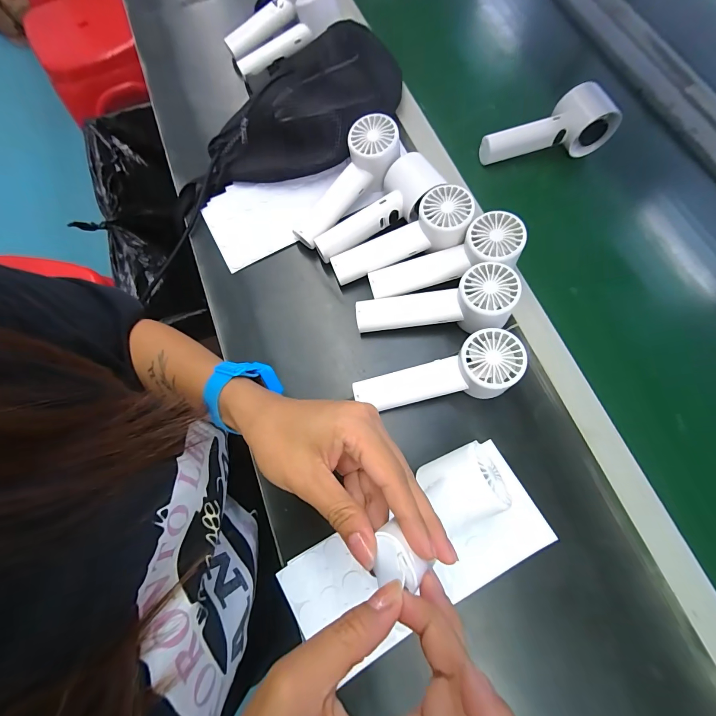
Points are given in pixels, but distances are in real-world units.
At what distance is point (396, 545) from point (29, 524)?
0.168 m

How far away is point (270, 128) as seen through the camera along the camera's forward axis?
1.337ft

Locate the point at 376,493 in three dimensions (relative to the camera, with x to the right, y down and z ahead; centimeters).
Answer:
(1.1, 8.3, 20.8)

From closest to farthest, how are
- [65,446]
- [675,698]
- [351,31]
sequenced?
1. [65,446]
2. [675,698]
3. [351,31]

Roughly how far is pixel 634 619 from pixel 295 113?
59.9 centimetres

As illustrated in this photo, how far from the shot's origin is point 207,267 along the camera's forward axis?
15.80 inches

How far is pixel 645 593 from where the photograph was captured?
11.10 inches

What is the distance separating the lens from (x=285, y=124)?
40.0 cm

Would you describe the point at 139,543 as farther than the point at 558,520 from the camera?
No

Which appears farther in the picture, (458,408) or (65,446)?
(458,408)

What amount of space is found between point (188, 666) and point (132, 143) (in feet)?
2.853

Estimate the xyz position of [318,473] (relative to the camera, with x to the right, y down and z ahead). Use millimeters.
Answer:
(-22, 63, 187)

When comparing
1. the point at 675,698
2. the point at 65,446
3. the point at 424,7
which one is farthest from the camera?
the point at 424,7

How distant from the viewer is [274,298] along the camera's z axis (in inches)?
15.13

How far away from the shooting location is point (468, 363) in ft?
0.978

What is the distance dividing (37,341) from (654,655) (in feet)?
1.562

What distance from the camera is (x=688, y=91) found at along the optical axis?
47.0cm

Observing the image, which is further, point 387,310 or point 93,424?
point 387,310

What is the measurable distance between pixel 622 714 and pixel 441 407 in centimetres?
26.9

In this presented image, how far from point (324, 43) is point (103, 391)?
48.0 centimetres

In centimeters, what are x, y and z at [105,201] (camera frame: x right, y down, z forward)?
(-42.6, -26.5, 57.8)

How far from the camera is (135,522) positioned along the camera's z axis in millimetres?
185

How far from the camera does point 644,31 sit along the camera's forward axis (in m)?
0.487
